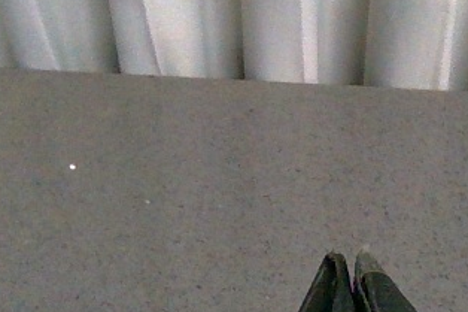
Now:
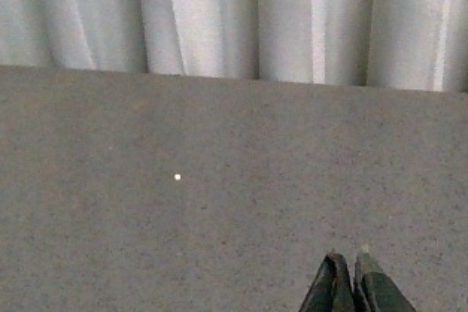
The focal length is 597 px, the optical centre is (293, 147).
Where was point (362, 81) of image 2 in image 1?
[359, 80]
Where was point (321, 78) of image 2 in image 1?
[312, 77]
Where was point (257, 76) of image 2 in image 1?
[241, 76]
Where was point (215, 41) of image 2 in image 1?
[194, 39]
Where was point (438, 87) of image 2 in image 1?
[444, 85]
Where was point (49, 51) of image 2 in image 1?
[9, 51]
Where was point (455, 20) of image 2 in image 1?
[462, 14]
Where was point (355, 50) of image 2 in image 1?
[350, 47]
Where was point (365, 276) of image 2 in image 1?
on the gripper
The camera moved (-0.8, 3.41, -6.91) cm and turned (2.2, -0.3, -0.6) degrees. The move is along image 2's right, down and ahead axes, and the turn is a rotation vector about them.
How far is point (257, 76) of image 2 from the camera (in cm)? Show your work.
Match in image 1: (241, 76)
Lens distortion: small
Without the rotation = (241, 76) rotated by (-2.2, 0.3, 0.6) degrees = (245, 99)
Disparity in y = 99 − 76 = 23 px
Pixels from centre = 99 − 147 = -48 px
Depth = (focal length × move down − pixels from centre × move ahead) / disparity = (597 × 3.41 − (-48) × (-6.91)) / 23 = (2035.77 − 331.68) / 23 = 1704.09 / 23 = 74.1 cm
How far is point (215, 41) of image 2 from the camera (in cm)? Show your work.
Match in image 1: (194, 39)
Lens distortion: small
Without the rotation = (194, 39) rotated by (-2.2, 0.3, 0.6) degrees = (199, 62)
Disparity in y = 62 − 41 = 21 px
Pixels from centre = 62 − 147 = -85 px
Depth = (focal length × move down − pixels from centre × move ahead) / disparity = (597 × 3.41 − (-85) × (-6.91)) / 21 = (2035.77 − 587.35) / 21 = 1448.42 / 21 = 69.0 cm
